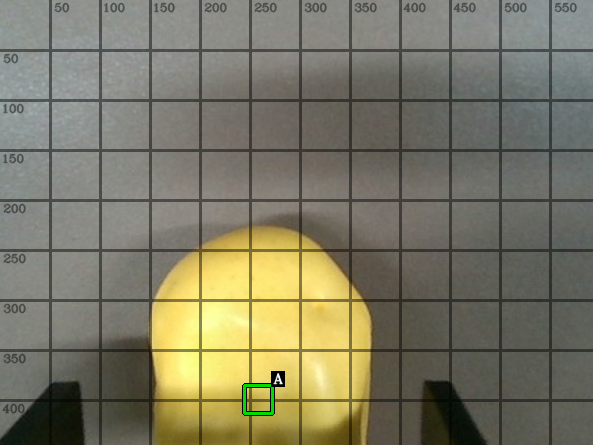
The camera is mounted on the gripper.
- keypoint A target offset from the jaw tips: right 0.00 meters / up 0.02 meters / back 0.03 meters
